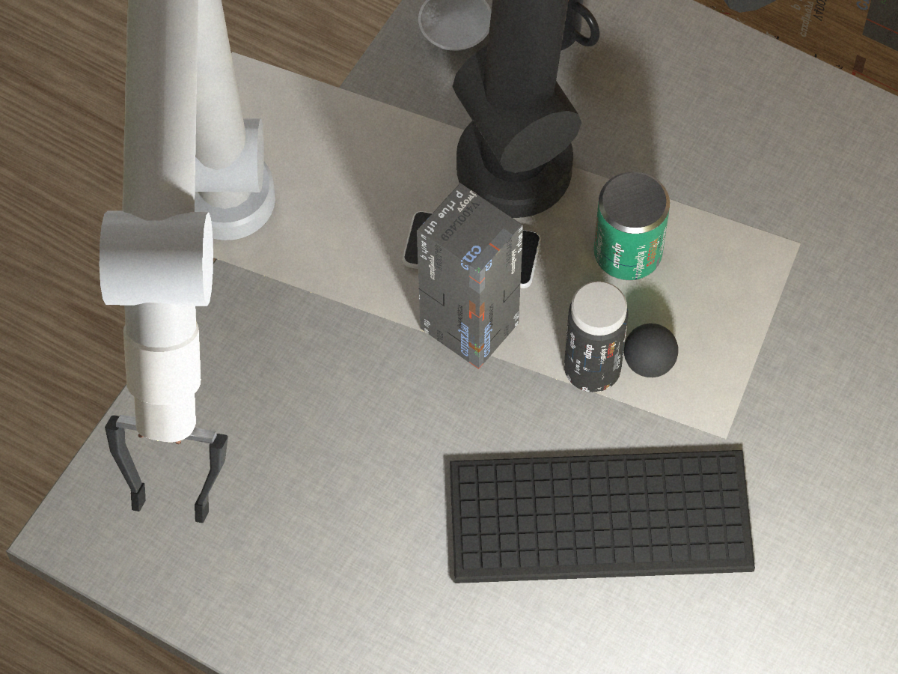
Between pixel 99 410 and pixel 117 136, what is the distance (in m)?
0.473

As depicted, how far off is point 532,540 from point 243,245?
0.465 m

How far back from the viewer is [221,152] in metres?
2.450

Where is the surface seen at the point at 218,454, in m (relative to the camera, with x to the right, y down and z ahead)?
(-0.201, 0.102, 2.077)

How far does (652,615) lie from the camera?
2.383 meters

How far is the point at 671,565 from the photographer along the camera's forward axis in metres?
2.393

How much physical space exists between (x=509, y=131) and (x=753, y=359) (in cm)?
35.5

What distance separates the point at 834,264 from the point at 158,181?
886mm

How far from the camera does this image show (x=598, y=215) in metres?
2.490

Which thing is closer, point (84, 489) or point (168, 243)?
point (168, 243)

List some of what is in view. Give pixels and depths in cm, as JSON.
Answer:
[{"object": "can", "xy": [631, 225], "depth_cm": 246.0}, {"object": "ball", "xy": [651, 350], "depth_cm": 245.8}]

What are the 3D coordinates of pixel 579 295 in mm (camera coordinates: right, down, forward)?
(130, -41, 2385)

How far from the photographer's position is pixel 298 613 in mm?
2387

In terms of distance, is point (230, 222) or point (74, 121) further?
point (74, 121)

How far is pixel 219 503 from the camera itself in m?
2.441

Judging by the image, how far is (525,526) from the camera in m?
2.410

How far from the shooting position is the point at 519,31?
2331 mm

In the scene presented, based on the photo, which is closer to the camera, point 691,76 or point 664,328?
point 664,328
